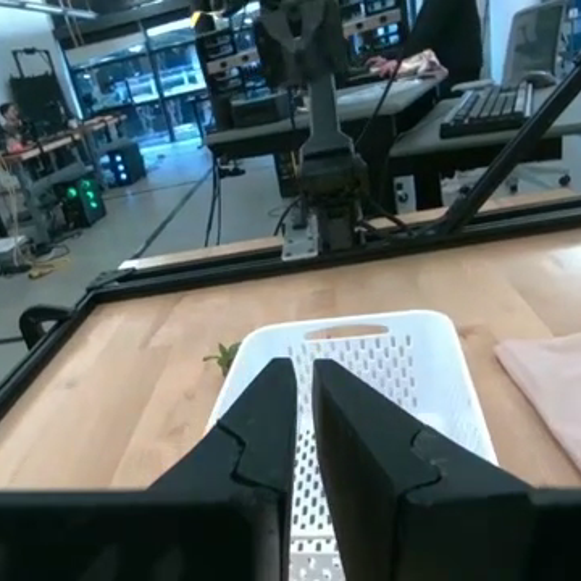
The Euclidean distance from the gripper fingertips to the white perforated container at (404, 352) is 29 cm.
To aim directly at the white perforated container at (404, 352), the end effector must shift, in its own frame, down.
